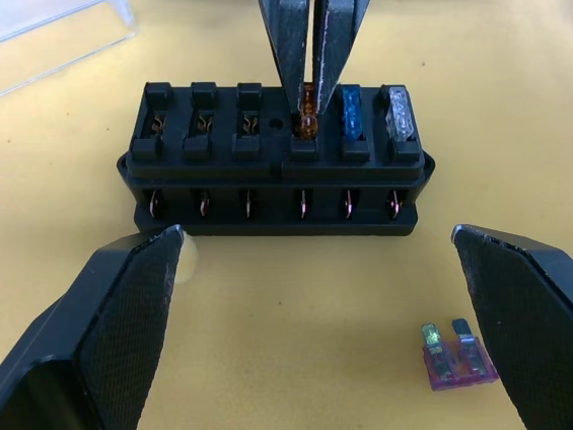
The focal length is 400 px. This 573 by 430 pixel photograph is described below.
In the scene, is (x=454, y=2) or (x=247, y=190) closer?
(x=247, y=190)

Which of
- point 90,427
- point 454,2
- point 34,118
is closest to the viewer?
point 90,427

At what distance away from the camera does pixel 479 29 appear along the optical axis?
0.191 meters

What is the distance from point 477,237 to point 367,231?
0.046 m

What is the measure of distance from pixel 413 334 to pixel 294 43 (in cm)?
9.0

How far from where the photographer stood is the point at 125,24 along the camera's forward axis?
0.196 m

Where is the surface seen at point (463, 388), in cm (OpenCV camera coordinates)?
(4.8, 4.7, 11.0)

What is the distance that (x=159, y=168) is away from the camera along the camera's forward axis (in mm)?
116

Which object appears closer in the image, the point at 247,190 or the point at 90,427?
the point at 90,427

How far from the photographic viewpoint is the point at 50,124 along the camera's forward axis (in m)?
0.164

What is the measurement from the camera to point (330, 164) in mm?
116

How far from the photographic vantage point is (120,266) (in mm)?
71

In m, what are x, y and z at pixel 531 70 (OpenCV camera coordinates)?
(0.109, -0.064, 0.176)

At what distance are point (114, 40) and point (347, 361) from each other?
17.9 centimetres

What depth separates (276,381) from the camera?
113 mm

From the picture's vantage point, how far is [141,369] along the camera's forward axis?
0.248 feet

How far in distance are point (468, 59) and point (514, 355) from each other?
147mm

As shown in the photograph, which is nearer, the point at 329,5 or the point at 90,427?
the point at 90,427

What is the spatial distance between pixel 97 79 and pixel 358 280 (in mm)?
144

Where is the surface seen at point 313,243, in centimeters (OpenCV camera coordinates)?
(0.9, 1.0, 13.6)

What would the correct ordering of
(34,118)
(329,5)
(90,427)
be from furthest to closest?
(34,118) > (329,5) > (90,427)

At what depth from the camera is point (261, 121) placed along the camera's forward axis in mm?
125

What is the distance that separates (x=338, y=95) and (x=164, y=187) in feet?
0.202
